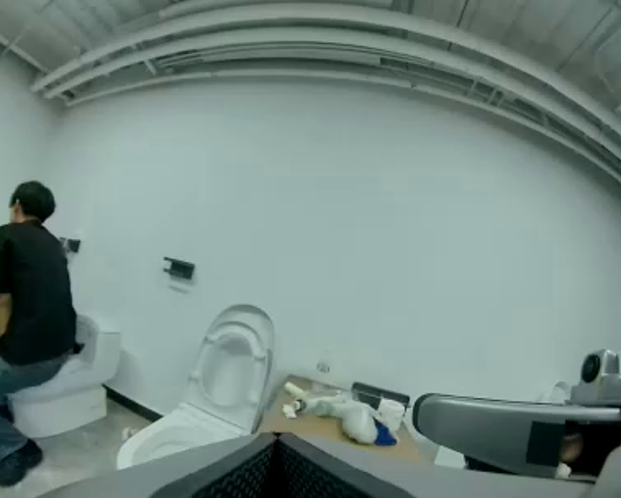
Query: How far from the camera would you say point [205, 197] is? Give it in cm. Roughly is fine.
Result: Approximately 147 cm
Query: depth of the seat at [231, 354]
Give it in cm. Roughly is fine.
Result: Approximately 99 cm
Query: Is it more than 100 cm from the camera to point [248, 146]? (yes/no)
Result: Yes
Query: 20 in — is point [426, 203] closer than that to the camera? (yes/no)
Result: No
